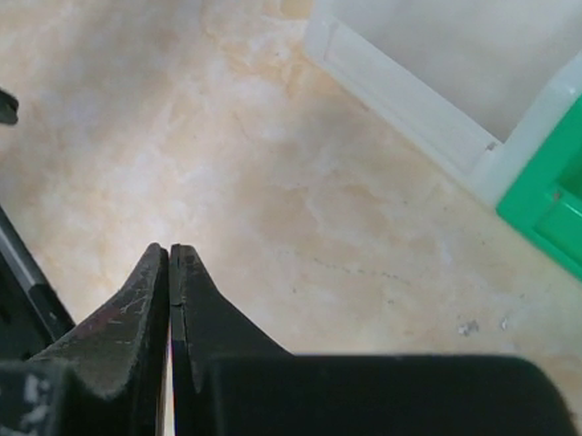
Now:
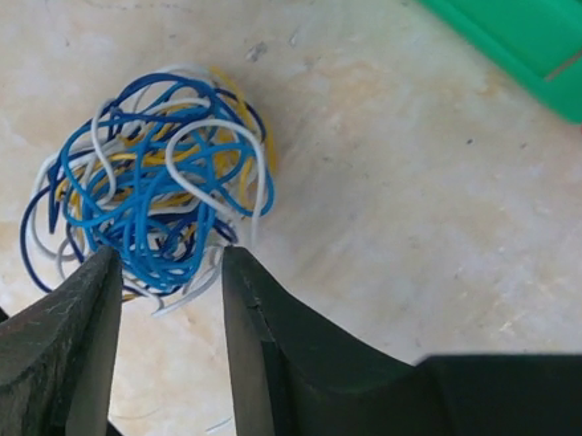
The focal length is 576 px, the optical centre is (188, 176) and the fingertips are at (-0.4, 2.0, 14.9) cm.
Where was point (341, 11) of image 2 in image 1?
[550, 308]
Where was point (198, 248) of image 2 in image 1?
out of view
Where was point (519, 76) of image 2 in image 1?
out of view
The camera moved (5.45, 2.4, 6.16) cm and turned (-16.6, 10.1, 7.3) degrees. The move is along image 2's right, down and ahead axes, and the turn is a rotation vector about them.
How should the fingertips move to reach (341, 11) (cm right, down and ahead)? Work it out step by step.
In image 1: (550, 308)
Lens distortion: small
Without the rotation = (550, 308) rotated by (16.6, -10.1, -7.3) degrees = (420, 99)
Shift in y = 99 − 11 = 88 px
Pixels from centre = 99 − 176 = -77 px
Depth = (focal length × move down − pixels from centre × move ahead) ÷ shift = (576 × 2.4 − (-77) × 6.16) ÷ 88 = (1382.4 − (-474.32)) ÷ 88 = 1856.72 ÷ 88 = 21.1 cm
Right of the camera = (x − centre x) × depth ÷ focal length = (341 − 188) × 21.1 ÷ 576 = 5.6 cm
Down from the camera = (y − centre y) × depth ÷ focal length = (11 − 176) × 21.1 ÷ 576 = -6.0 cm
Offset = (right, down, depth) − fingertips = (5.6, -6.0, 21.1) − (-0.4, 2.0, 14.9) = (6.0, -8.0, 6.2) cm
Between the fingers? no
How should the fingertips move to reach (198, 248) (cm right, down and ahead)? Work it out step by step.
In image 1: out of view, so can't triangulate
Depth by eye ≈ 17.1 cm
Right of the camera = (x − centre x) × depth ÷ focal length = (198 − 188) × 17.1 ÷ 576 = 0.3 cm
Down from the camera = (y − centre y) × depth ÷ focal length = (248 − 176) × 17.1 ÷ 576 = 2.1 cm
Offset = (right, down, depth) − fingertips = (0.3, 2.1, 17.1) − (-0.4, 2.0, 14.9) = (0.7, 0.1, 2.2) cm
Between the fingers? maybe
